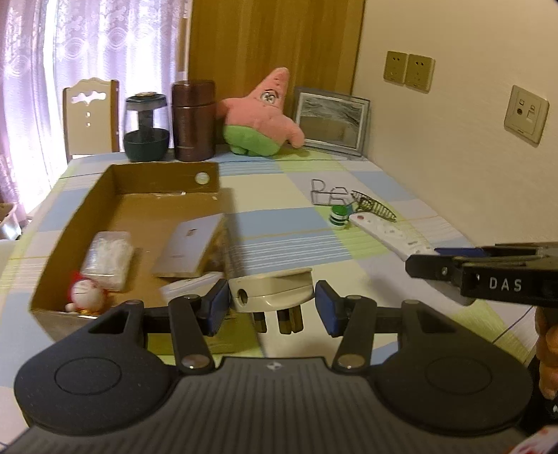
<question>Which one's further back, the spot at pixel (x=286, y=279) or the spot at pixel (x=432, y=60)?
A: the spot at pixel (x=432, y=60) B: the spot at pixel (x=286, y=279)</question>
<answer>A</answer>
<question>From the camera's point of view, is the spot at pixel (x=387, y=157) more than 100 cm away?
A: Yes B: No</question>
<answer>B</answer>
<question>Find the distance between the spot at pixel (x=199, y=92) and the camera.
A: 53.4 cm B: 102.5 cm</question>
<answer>A</answer>
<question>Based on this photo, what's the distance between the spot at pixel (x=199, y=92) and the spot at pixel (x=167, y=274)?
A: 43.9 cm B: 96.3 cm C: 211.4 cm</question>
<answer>A</answer>
